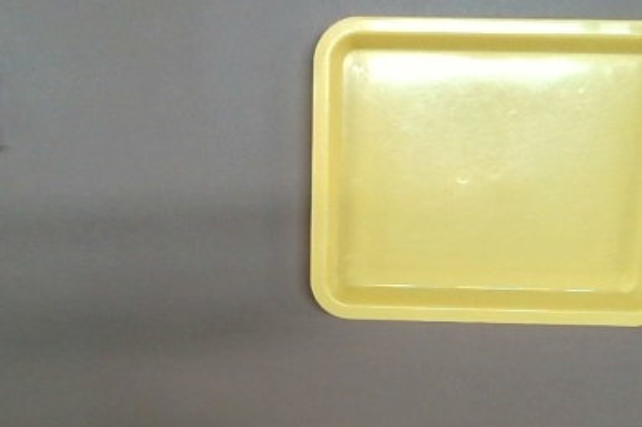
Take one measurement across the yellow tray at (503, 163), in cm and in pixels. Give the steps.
True size ≈ 26.0 cm
Opposite edges: (508, 320), (514, 21)
Apparent size = sqrt((514 - 508)^2 + (320 - 21)^2) = 299 px
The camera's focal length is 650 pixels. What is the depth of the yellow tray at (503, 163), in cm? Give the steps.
Depth = focal length * true size / apparent size = 650 * 26.0 / 299 = 56.5 cm
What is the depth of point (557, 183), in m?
0.585
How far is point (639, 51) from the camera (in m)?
0.549
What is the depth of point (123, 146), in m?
0.596
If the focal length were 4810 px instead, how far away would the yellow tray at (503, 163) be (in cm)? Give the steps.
Depth = focal length * true size / apparent size = 4810 * 26.0 / 299 = 418.3 cm
